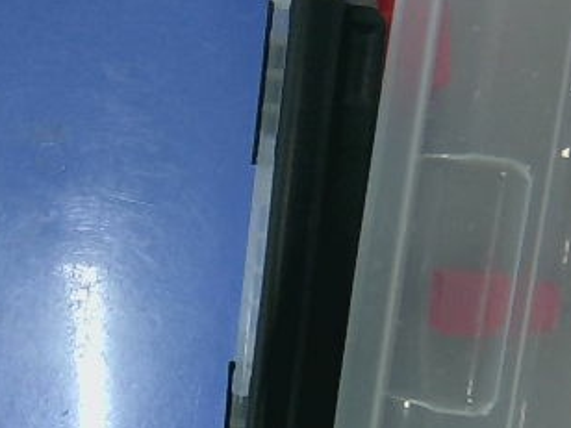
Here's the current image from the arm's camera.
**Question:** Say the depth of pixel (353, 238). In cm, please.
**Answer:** 28.6

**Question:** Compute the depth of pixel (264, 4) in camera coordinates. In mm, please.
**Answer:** 449

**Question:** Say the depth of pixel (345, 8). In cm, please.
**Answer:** 28.1

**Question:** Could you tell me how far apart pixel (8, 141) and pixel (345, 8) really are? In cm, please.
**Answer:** 23.4

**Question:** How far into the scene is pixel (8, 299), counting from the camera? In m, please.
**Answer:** 0.448

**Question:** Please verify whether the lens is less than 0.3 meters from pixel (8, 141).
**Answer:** No.

